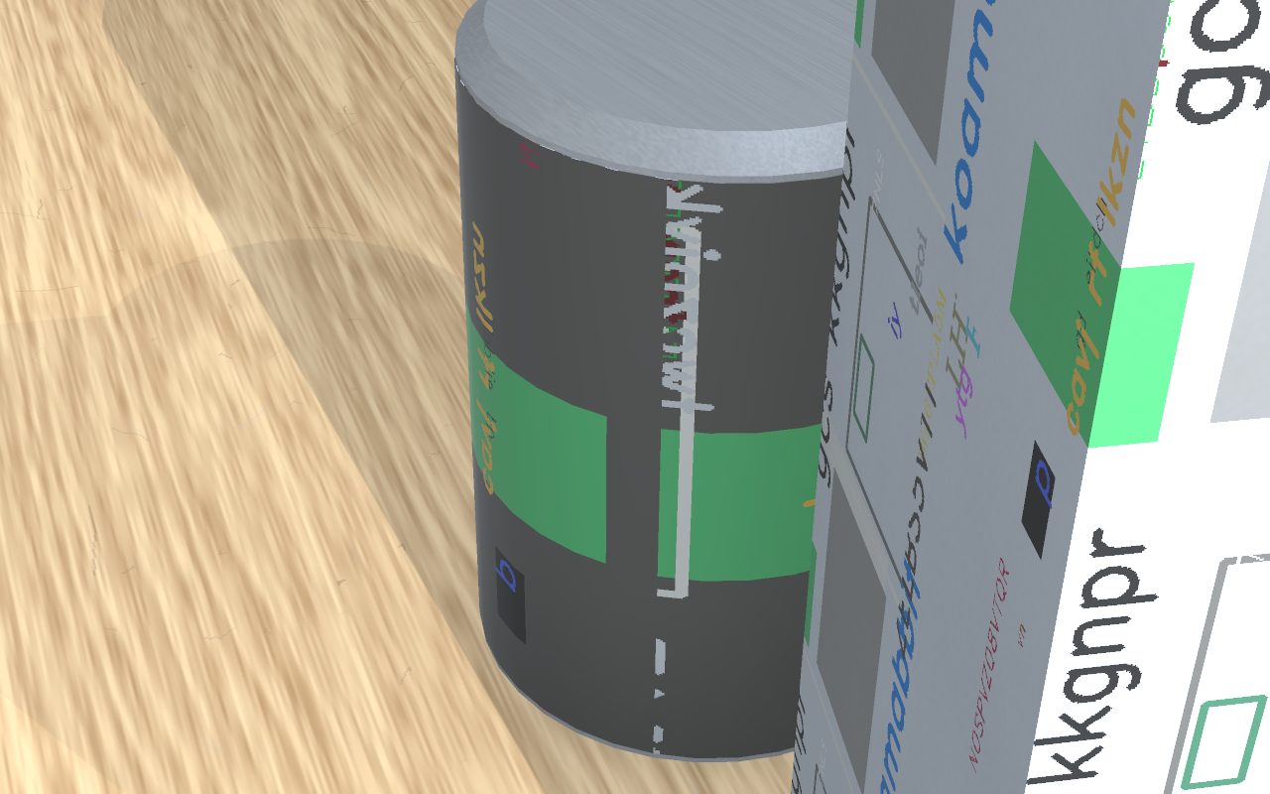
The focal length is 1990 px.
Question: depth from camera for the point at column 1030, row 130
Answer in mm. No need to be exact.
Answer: Around 150 millimeters.

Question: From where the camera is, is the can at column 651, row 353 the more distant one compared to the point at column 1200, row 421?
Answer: Yes.

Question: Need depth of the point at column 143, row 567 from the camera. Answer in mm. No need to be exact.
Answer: Around 343 millimeters.

